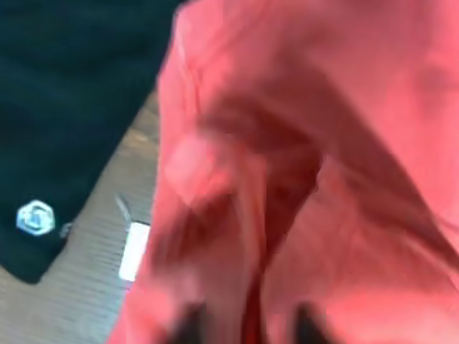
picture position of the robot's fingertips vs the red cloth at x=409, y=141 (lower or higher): lower
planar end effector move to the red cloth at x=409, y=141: 3.1 in right and 0.0 in up
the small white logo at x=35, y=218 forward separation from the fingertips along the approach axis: 4.4 in
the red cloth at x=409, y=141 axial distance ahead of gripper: 4.7 in
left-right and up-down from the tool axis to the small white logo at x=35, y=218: 4.4 in left and 1.6 in down
